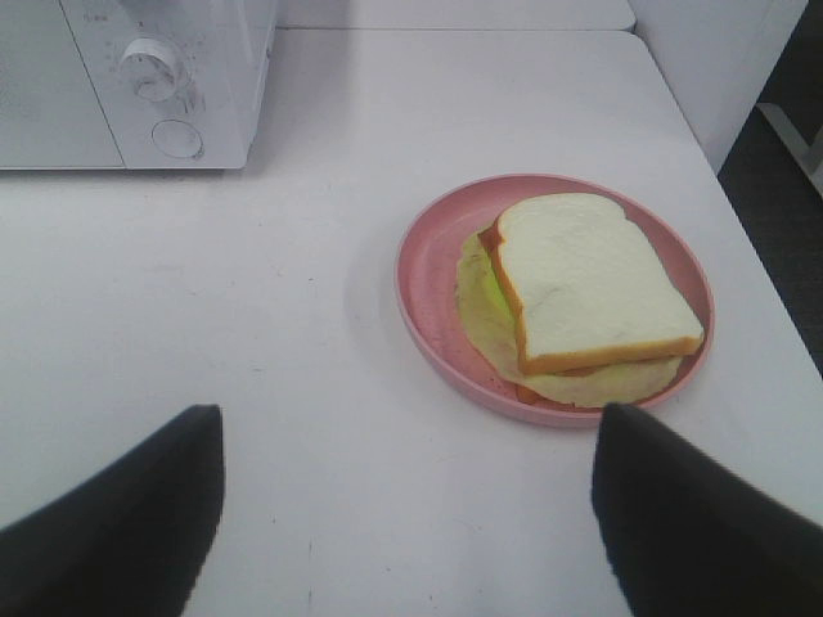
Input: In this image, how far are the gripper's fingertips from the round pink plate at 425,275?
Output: roughly 0.338 m
